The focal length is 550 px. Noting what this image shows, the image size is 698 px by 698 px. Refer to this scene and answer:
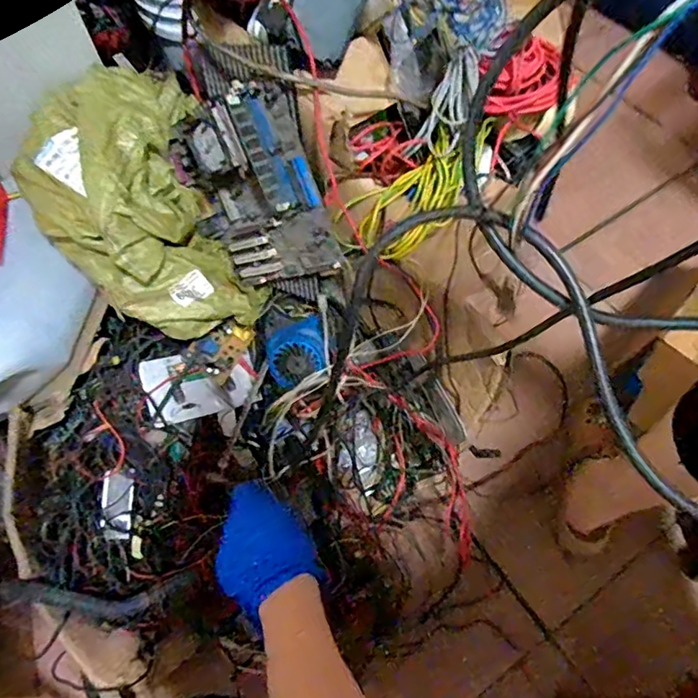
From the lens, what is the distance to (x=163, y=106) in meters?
0.766

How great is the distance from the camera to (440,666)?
75.1 centimetres

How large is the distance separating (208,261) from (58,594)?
0.457 metres

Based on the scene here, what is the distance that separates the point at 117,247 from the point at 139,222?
0.041 m

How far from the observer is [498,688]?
2.428ft

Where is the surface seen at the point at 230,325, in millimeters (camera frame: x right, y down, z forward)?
(-179, -36, 840)

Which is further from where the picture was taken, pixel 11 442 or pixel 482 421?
pixel 482 421

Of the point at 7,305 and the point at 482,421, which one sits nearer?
the point at 7,305

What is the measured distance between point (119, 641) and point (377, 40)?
799 mm

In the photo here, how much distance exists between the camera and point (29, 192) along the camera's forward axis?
718 millimetres

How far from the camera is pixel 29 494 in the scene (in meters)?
0.692

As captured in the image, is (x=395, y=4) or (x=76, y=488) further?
(x=76, y=488)

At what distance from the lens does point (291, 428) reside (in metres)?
0.875

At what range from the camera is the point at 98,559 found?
0.700 metres

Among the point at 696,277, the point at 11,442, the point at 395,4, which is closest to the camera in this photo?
the point at 395,4

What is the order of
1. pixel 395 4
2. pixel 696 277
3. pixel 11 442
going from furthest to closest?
pixel 696 277
pixel 11 442
pixel 395 4

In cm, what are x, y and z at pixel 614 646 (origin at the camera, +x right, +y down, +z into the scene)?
(36.7, 41.1, 74.2)

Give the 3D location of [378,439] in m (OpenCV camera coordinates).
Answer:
(0.048, 0.146, 0.880)

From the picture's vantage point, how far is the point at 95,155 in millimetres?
688

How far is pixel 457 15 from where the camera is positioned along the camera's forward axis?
26.51 inches

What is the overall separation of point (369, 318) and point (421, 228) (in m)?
0.152

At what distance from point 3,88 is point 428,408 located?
79.3cm

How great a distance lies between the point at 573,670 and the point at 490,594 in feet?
0.465
